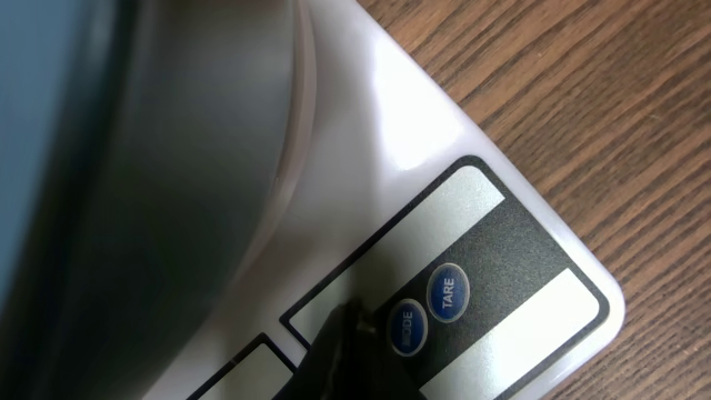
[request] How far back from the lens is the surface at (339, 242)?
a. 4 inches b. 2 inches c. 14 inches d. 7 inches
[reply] a.
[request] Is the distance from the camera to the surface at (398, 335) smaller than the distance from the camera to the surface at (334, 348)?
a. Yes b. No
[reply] b.
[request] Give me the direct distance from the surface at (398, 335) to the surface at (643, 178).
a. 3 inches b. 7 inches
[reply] a.
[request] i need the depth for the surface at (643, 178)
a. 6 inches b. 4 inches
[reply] b.
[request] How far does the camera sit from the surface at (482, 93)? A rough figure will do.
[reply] 4 inches
